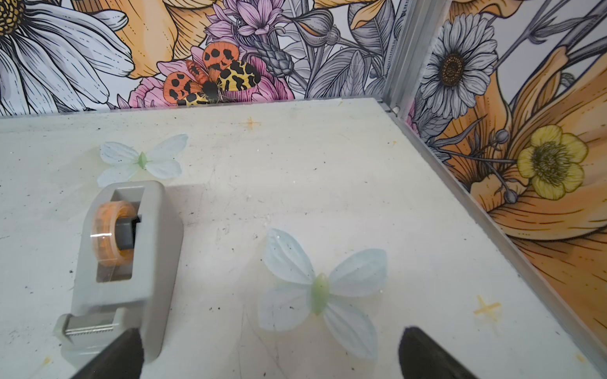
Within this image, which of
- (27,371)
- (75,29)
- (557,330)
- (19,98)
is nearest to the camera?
(27,371)

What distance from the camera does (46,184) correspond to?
24.8cm

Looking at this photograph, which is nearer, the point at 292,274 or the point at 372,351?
the point at 372,351

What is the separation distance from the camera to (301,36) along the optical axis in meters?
0.397

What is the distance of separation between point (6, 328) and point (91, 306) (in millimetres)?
80

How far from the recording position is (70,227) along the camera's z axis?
216mm

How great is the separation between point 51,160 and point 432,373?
0.392 metres

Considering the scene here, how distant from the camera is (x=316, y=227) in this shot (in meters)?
0.249

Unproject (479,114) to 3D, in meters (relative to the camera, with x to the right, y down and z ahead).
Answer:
(0.213, -0.086, 0.355)

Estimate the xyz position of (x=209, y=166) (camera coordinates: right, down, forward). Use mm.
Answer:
(-110, -25, 293)

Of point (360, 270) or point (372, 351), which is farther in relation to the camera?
point (360, 270)

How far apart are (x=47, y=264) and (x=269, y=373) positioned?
196 millimetres

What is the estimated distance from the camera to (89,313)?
0.144m

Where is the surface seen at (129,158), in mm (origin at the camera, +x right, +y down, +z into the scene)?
(-206, -34, 288)

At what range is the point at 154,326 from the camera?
155 millimetres

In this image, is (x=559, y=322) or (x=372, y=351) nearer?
(x=372, y=351)

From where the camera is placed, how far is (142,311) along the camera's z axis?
151 mm

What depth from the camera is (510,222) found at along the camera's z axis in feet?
1.067

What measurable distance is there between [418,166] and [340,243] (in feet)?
0.496

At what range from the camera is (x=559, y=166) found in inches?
10.98

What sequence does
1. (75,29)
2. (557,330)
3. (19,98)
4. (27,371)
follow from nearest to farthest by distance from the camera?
(27,371) → (557,330) → (75,29) → (19,98)

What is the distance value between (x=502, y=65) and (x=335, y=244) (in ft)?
0.890

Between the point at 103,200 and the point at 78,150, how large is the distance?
17.7 centimetres
